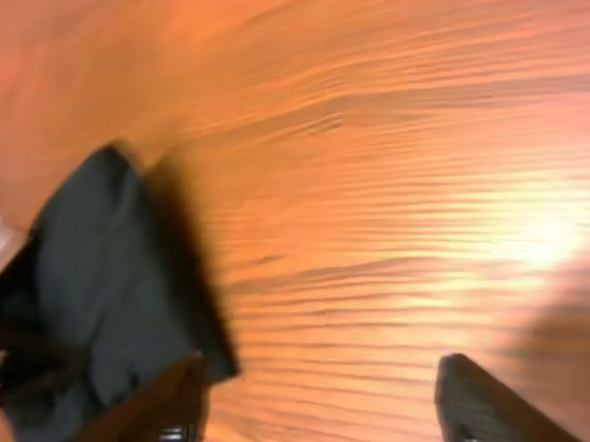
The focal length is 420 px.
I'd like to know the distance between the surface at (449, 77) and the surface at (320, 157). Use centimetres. About 9.0 cm, straight-line.
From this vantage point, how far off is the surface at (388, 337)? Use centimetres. 23.4 cm, roughly.
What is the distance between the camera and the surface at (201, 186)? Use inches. 13.0 in or so.
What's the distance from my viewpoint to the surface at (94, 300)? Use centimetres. It's about 33.8 cm away.
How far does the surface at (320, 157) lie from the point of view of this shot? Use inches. Somewhere near 10.7 in.
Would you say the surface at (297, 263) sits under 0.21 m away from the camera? no
